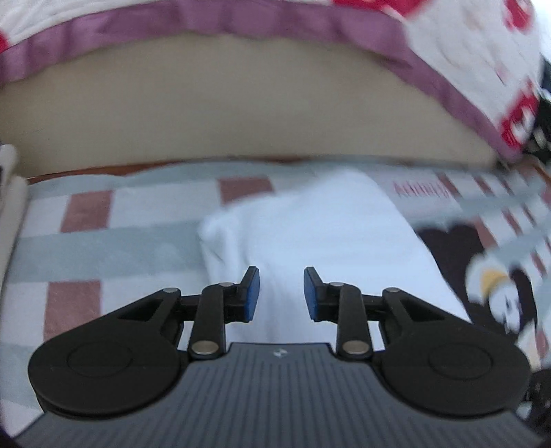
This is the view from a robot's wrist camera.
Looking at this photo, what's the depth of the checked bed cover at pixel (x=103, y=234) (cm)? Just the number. 26.7
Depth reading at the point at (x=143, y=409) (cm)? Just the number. 3.8
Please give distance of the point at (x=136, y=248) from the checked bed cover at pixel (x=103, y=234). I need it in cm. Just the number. 5.5
